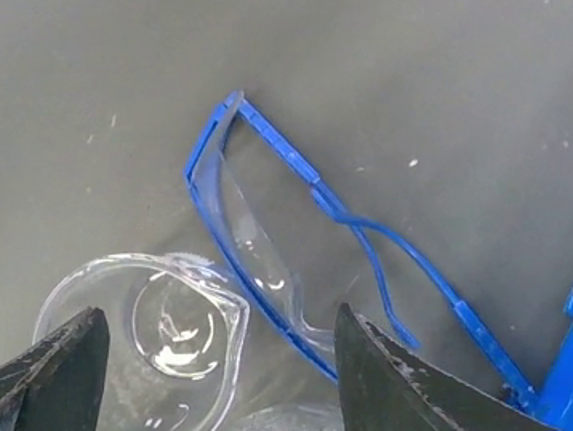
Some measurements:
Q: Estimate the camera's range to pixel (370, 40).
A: Somewhere near 230 mm.
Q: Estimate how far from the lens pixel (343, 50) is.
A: That's 231 mm.
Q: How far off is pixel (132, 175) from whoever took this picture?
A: Somewhere near 235 mm.
